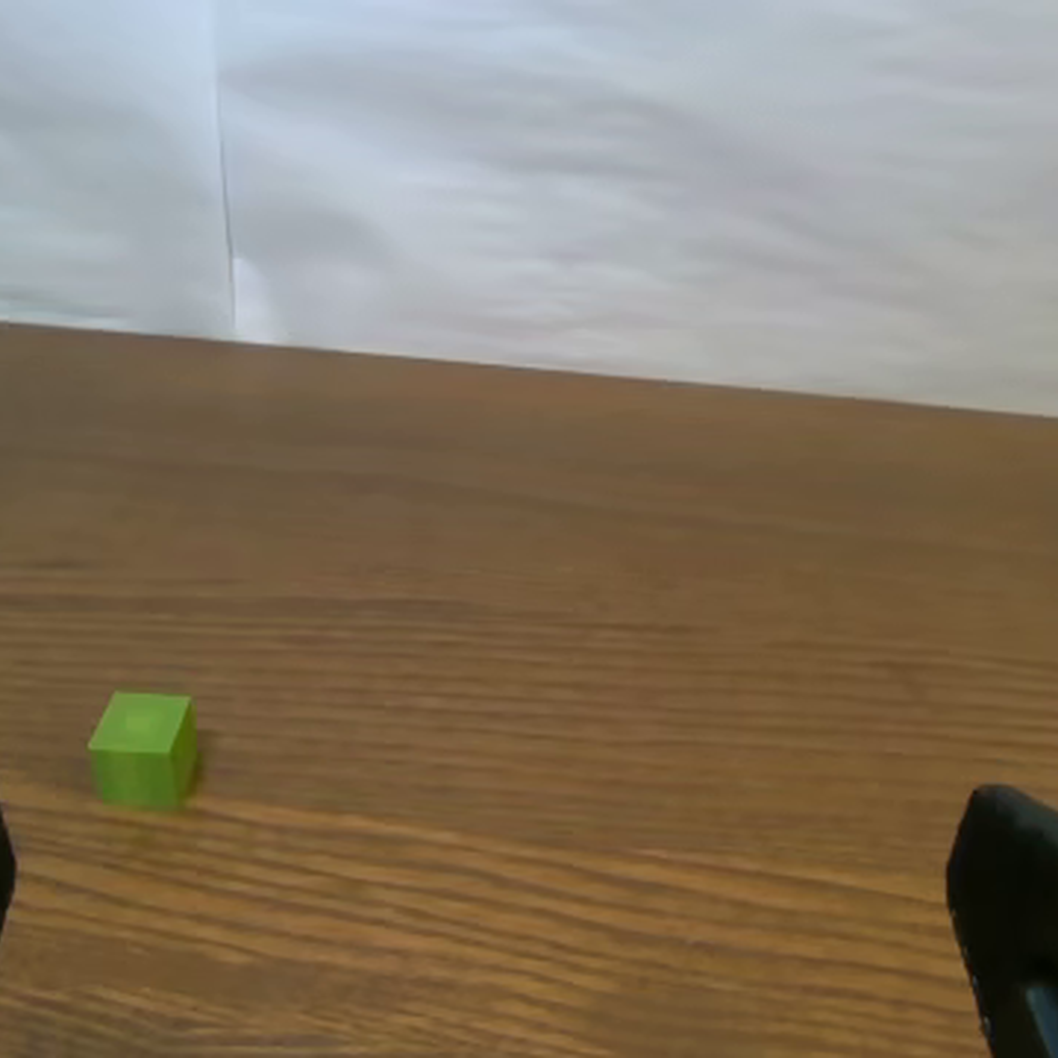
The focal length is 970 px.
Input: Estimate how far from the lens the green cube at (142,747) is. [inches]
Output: 12.1 in
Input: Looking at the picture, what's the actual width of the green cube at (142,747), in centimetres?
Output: 3.4 cm
